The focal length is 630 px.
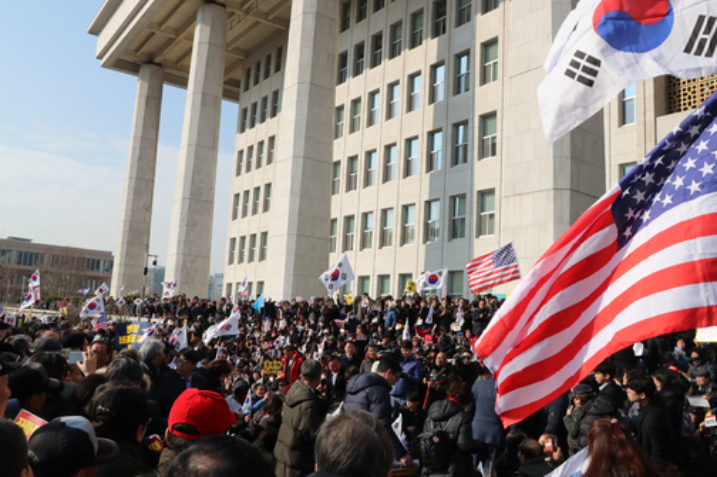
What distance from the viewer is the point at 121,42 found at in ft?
163

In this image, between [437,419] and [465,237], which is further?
[465,237]

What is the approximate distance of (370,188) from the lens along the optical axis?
115 ft

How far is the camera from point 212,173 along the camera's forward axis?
43737 mm

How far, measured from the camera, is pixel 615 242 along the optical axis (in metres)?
4.13

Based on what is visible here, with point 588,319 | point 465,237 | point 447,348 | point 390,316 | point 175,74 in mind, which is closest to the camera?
point 588,319

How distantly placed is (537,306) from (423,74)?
98.4 feet

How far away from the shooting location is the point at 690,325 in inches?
141

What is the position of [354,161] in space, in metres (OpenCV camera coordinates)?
(-0.21, -4.48, 36.81)

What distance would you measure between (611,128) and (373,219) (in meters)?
13.8

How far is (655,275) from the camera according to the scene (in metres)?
3.78

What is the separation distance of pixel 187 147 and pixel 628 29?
41405 millimetres

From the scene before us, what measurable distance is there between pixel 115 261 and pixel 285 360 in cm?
4209

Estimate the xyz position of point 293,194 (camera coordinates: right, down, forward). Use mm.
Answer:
(-3116, -2117, 30317)

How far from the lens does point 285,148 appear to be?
102 ft

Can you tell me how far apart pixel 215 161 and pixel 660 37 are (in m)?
41.8

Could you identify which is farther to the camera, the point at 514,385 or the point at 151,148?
the point at 151,148

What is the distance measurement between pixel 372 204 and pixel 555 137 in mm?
30284

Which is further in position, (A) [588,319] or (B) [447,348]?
(B) [447,348]

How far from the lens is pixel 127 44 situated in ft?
164

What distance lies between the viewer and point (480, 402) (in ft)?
22.6

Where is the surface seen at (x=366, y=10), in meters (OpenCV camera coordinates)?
(0.46, -13.39, 37.14)

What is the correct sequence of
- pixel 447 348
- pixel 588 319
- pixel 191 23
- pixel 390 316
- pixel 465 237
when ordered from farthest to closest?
pixel 191 23, pixel 465 237, pixel 390 316, pixel 447 348, pixel 588 319
